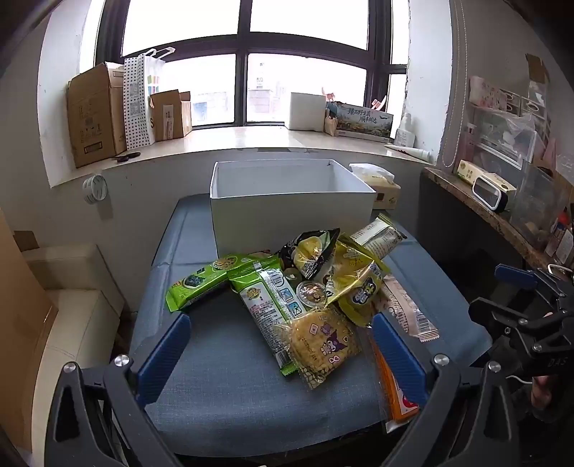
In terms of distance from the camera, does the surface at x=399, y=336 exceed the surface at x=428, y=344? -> no
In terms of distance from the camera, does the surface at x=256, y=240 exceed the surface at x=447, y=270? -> no
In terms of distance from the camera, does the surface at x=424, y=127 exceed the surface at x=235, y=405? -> yes
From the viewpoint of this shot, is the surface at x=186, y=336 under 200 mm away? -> yes
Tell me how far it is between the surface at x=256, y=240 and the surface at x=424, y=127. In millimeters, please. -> 865 mm
